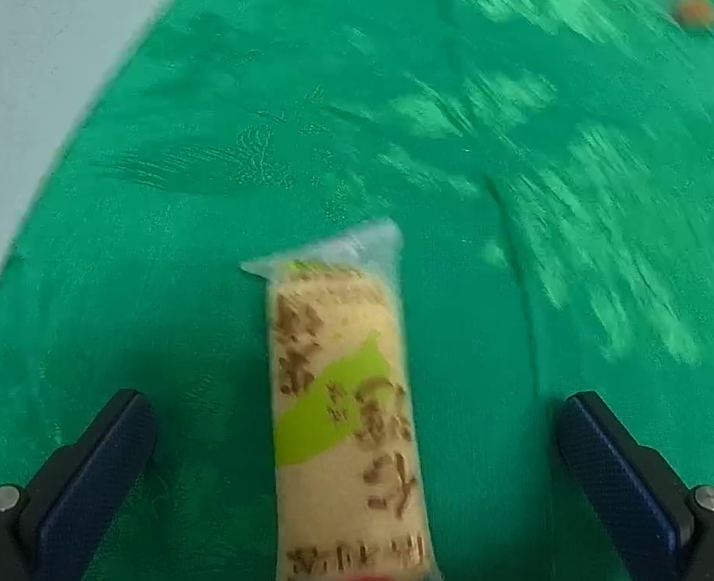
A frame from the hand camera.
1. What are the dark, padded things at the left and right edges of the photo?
They are the two fingers of the gripper.
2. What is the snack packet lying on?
On a green cloth
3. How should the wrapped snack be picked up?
Hold it gently by its sides so the snack inside doesn't get crushed.
4. Estimate the distance that separates the green cloth at column 618, row 207 and the yellow rice-cracker packet at column 348, row 423. A rough figure will do. Reply in plain English.
Going straight from the green cloth at column 618, row 207 to the yellow rice-cracker packet at column 348, row 423 covers 13 cm.
5. From where this photo was taken, how far away is the yellow rice-cracker packet at column 348, row 423? A rough figure will do. Reply in plain English.
Measured from the camera, the yellow rice-cracker packet at column 348, row 423 is 11 cm away.
